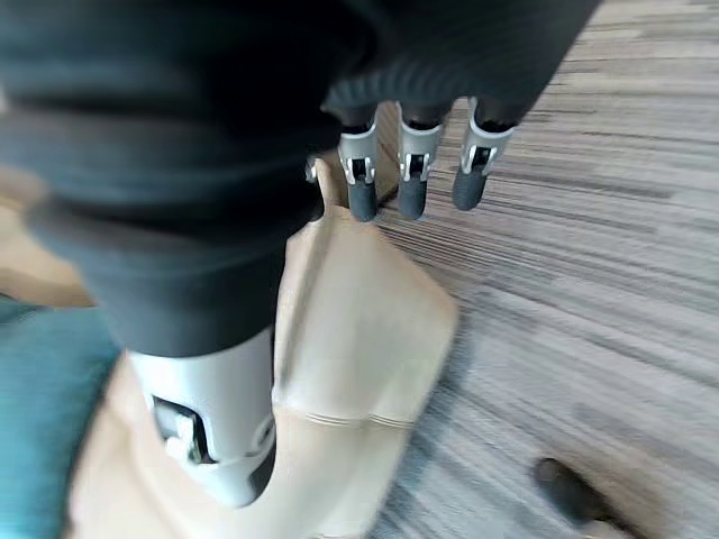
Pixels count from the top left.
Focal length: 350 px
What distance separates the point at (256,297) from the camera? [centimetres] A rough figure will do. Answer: Looks like 7 centimetres.
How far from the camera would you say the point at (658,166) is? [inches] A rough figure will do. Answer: I'd estimate 24 inches.
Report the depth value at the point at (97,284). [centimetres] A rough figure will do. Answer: 6 centimetres from the camera.
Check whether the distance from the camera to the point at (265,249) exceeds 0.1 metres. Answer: No
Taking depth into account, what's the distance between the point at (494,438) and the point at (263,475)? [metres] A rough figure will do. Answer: Best guess: 0.62 metres.
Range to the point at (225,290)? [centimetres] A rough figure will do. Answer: Close to 6 centimetres.
